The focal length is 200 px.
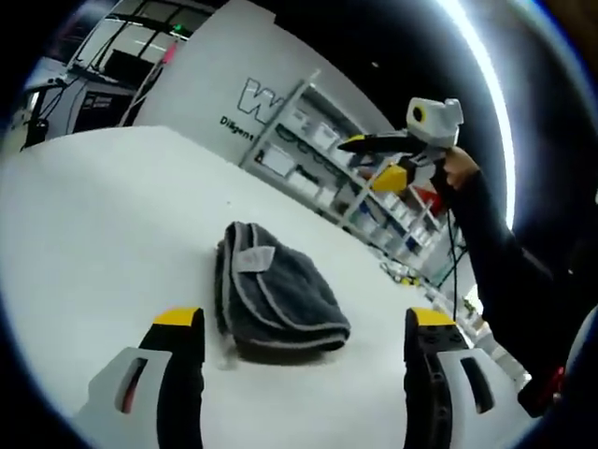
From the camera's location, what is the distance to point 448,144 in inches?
8.74

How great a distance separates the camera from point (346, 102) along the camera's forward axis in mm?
2586

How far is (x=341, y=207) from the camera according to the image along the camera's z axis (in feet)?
11.053

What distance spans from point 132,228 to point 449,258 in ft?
7.771

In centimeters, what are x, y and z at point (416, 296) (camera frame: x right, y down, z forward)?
(73.6, 46.2, 106.8)

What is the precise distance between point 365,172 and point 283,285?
3.314 meters

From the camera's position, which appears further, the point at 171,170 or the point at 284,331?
the point at 171,170

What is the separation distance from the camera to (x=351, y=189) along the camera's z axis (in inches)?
129.36

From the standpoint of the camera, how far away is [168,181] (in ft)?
1.219

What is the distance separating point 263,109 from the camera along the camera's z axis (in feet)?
7.579

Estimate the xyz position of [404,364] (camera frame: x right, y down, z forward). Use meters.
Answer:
(0.218, 0.298, 0.303)

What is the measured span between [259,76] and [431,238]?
489.4cm

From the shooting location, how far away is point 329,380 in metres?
0.192

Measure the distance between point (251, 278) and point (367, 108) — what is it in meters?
3.372

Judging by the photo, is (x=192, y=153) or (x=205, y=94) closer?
(x=192, y=153)

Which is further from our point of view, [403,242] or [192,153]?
[403,242]

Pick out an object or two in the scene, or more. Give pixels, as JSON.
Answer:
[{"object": "white bench", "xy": [104, 216]}]

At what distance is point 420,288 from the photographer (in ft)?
4.148
